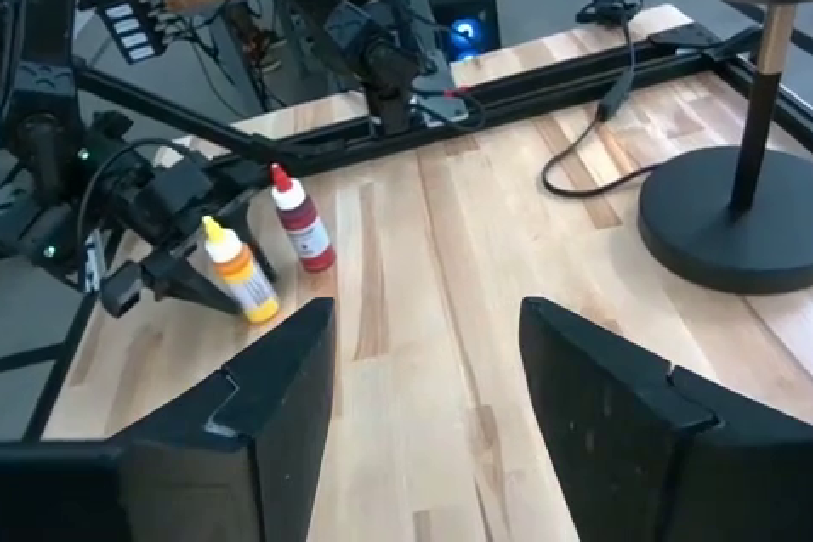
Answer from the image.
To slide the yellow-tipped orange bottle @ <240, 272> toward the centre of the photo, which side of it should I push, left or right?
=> left
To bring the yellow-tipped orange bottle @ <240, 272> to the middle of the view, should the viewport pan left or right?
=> left
